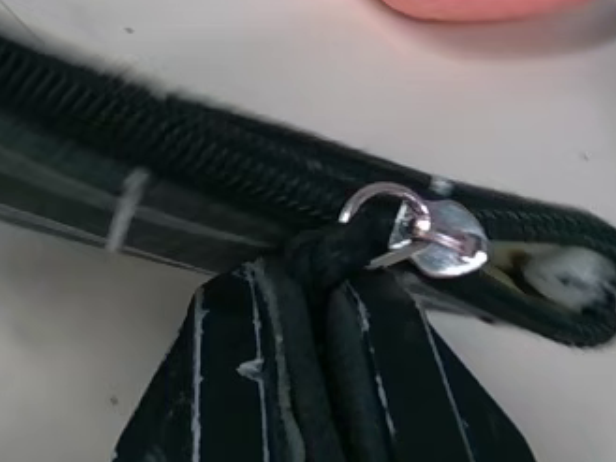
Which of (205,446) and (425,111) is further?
(425,111)

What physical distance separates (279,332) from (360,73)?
0.224m

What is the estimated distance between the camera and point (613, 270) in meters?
0.108

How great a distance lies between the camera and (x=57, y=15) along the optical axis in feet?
0.834

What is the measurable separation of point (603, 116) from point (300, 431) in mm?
284

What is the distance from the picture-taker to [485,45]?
0.321 m

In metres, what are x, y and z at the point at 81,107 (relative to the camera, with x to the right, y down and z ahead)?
(-0.025, -0.014, 0.078)

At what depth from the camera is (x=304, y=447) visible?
63 millimetres

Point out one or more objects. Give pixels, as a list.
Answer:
- zipper pull cord (332, 251)

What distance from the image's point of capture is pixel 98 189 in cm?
8.5

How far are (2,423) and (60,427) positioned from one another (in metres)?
0.013

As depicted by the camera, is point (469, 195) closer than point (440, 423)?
No

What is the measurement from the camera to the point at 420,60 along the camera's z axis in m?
0.301

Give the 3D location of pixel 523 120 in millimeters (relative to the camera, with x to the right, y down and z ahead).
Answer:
(83, -43, 296)

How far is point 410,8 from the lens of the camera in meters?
0.308

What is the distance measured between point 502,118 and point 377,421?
0.806 ft

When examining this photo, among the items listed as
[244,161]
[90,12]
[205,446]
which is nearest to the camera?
[205,446]

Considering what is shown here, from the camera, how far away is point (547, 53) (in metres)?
0.332
